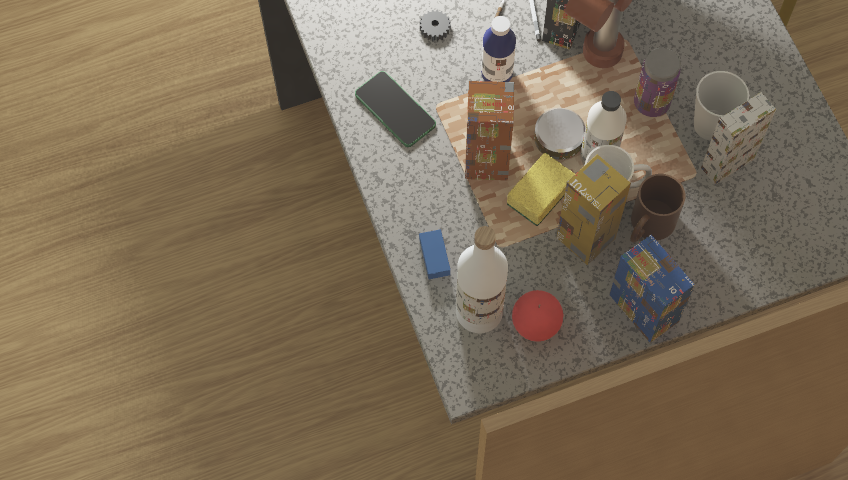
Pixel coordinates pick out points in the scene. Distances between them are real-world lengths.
The spot at pixel (x=671, y=178) lies at a distance from the spot at pixel (x=507, y=26) of about 0.36 metres.
Measured from the camera, the gear at (x=435, y=30) is 2.55 metres away.
Ranking the spot at pixel (x=330, y=151) and the spot at pixel (x=671, y=178) by depth, the farther comes out as the spot at pixel (x=330, y=151).
The depth at the box at (x=489, y=130) is 2.29 metres.
The photo places the bottle at (x=481, y=283) at a depth of 2.16 metres.
From where the picture was taken, the spot at pixel (x=739, y=149) is about 2.36 metres away.
